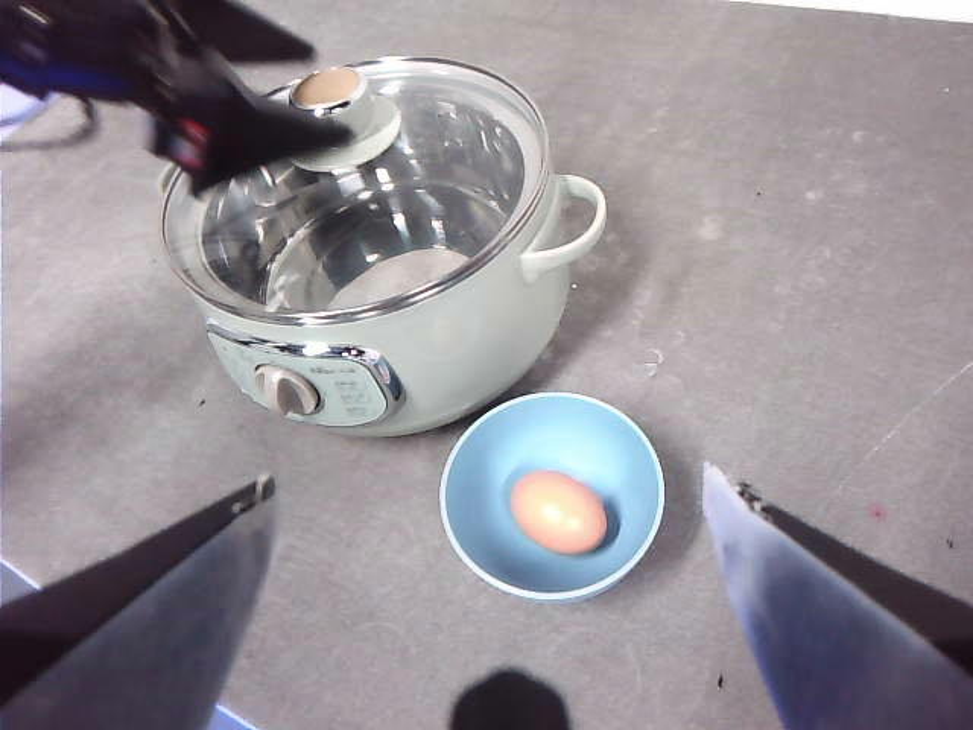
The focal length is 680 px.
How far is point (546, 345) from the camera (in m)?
0.49
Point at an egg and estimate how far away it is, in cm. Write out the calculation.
Position in the image: (558, 513)
Endpoints: (511, 489), (603, 535)
Apparent size = sqrt((603 - 511)**2 + (535 - 489)**2) = 103 px
Actual size ~ 5.8 cm
Distance = focal length * actual size / apparent size = 680 * 5.8 / 103 = 38.3 cm
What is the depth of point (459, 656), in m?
0.37
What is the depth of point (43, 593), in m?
0.08
